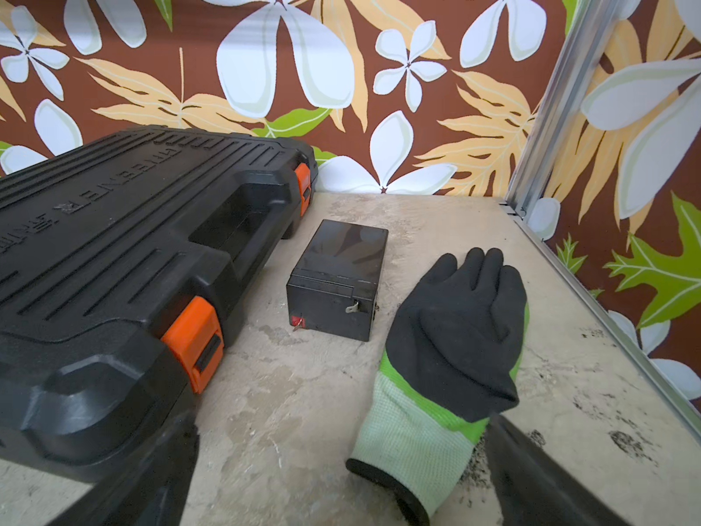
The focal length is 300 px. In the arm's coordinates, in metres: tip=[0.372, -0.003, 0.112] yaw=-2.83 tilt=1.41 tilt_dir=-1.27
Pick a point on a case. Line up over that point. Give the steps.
Case: pixel (98, 274)
Where the gripper would land: below the picture
Gap right in the picture: about -0.147 m
Gap up in the picture: about 0.097 m
Picture right, in the arm's axes = (cos(yaw), sin(yaw)) = (cos(-2.83), sin(-2.83)) = (-0.952, -0.307)
Picture up, in the arm's axes = (-sin(yaw), cos(yaw)) = (0.307, -0.952)
Move = gap right * picture right + gap up * picture up = -0.147 * (-0.952, -0.307) + 0.097 * (0.307, -0.952) = (0.170, -0.047) m
Target = tip + move = (0.372, -0.003) + (0.170, -0.047) = (0.542, -0.050) m
Length of the move = sqrt(0.170^2 + (-0.047)^2) = 0.176 m
Already lined up (within 0.02 m)? 0.176 >= 0.02, so no
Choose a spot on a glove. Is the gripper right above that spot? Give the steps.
Glove: pixel (454, 333)
Where the gripper would land: below the picture
Gap right in the picture: about 0.093 m
Gap up in the picture: about 0.110 m
Picture right, in the arm's axes = (cos(yaw), sin(yaw)) = (cos(-2.83), sin(-2.83)) = (-0.952, -0.307)
Picture up, in the arm's axes = (-sin(yaw), cos(yaw)) = (0.307, -0.952)
Move = gap right * picture right + gap up * picture up = 0.093 * (-0.952, -0.307) + 0.110 * (0.307, -0.952) = (-0.055, -0.133) m
Target = tip + move = (0.372, -0.003) + (-0.055, -0.133) = (0.317, -0.136) m
Length of the move = sqrt((-0.055)^2 + (-0.133)^2) = 0.144 m
Lined up (within 0.02 m)? 0.144 >= 0.02, so no
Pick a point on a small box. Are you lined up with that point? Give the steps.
Small box: pixel (338, 282)
Where the gripper would land: below the picture
Gap right in the picture: about 0.002 m
Gap up in the picture: about 0.130 m
Picture right, in the arm's axes = (cos(yaw), sin(yaw)) = (cos(-2.83), sin(-2.83)) = (-0.952, -0.307)
Picture up, in the arm's axes = (-sin(yaw), cos(yaw)) = (0.307, -0.952)
Move = gap right * picture right + gap up * picture up = 0.002 * (-0.952, -0.307) + 0.130 * (0.307, -0.952) = (0.038, -0.124) m
Target = tip + move = (0.372, -0.003) + (0.038, -0.124) = (0.410, -0.127) m
Length of the move = sqrt(0.038^2 + (-0.124)^2) = 0.130 m
Lined up (within 0.02 m)? 0.130 >= 0.02, so no
